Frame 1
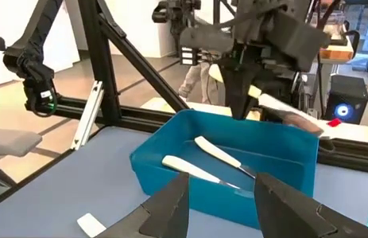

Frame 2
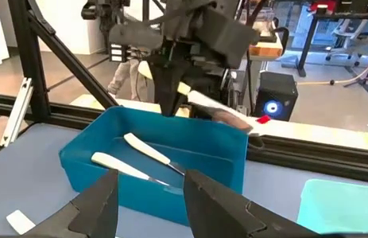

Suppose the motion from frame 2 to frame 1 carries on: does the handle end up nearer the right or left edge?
Right.
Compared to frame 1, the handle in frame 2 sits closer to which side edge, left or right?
Left.
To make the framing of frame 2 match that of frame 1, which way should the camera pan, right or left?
Left.
